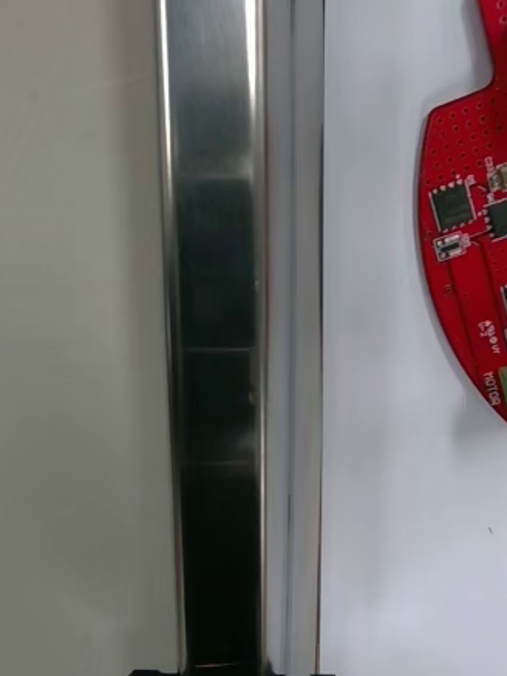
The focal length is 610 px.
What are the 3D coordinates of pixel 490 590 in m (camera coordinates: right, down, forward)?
(0.046, 0.048, 0.114)

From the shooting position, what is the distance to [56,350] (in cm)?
10.2

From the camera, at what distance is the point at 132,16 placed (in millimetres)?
94

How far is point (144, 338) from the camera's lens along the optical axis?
10.3cm

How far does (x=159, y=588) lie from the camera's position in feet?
0.365

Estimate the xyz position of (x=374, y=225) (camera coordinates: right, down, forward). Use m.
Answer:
(0.019, -0.018, 0.101)

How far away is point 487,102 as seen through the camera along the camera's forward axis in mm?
96

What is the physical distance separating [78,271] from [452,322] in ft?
0.203

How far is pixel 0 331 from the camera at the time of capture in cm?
10.1

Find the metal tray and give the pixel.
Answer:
[223, 365]

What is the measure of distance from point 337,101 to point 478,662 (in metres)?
0.107

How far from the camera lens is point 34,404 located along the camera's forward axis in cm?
10.4

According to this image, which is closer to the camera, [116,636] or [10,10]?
[10,10]

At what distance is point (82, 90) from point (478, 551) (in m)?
0.105

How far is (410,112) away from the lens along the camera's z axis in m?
0.098

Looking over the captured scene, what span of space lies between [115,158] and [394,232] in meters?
0.046
